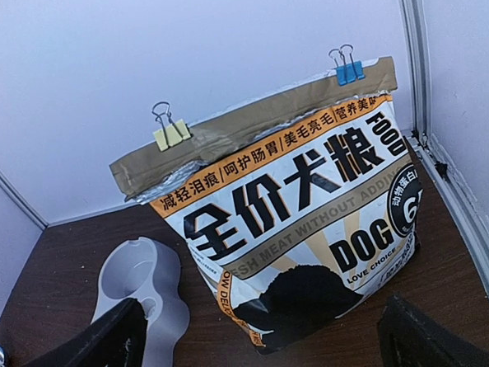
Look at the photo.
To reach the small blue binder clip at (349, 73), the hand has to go right.
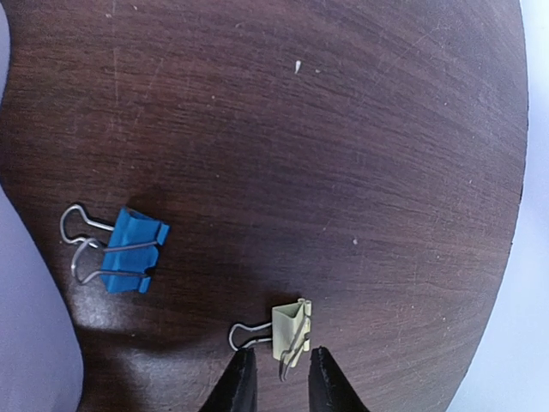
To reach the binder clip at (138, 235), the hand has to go left.
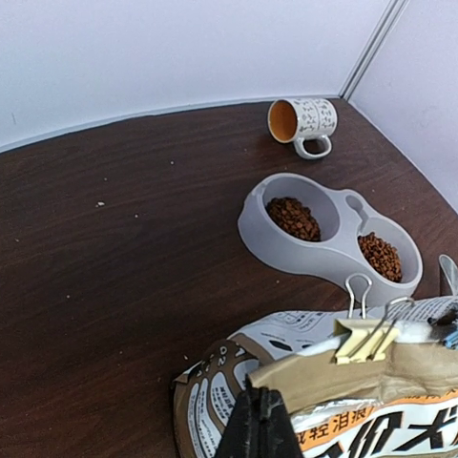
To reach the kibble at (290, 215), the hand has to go right.
